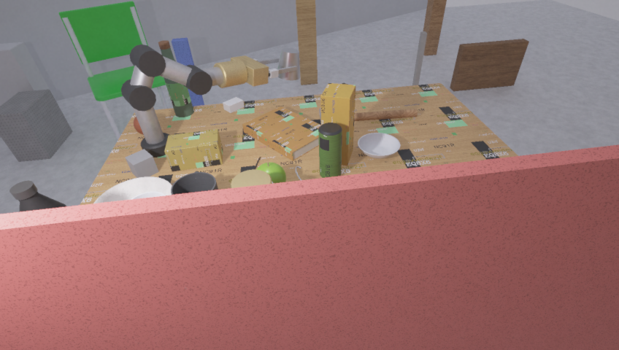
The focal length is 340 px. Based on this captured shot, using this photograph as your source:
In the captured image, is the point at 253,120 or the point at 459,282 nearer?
the point at 459,282

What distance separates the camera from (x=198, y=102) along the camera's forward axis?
101.22 inches

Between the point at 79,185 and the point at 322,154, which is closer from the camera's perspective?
the point at 322,154

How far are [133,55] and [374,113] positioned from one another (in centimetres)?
65.9

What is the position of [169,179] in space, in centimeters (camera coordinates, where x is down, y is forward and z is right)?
(1.2, 85.2, -35.0)

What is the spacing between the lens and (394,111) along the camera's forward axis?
1.027 m

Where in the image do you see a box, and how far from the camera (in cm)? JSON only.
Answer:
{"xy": [194, 150], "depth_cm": 85.1}

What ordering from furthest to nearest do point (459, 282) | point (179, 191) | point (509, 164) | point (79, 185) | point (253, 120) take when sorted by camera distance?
point (79, 185) > point (253, 120) > point (179, 191) > point (459, 282) > point (509, 164)

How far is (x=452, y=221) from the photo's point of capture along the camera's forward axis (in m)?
0.345

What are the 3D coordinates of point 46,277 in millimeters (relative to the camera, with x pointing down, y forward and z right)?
(97, 320, -248)

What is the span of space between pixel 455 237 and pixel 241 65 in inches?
31.05

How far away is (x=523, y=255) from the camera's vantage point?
39.9 cm

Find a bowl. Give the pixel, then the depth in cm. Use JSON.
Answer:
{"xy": [379, 145], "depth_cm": 92.5}

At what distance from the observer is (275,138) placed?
932mm

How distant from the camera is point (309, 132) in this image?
0.949m

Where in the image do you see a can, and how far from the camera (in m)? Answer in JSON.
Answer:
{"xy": [330, 149], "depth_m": 0.763}

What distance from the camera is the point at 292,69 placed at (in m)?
1.069

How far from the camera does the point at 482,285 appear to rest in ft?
1.409

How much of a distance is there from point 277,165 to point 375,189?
48.6 centimetres

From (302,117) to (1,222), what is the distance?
0.797 metres
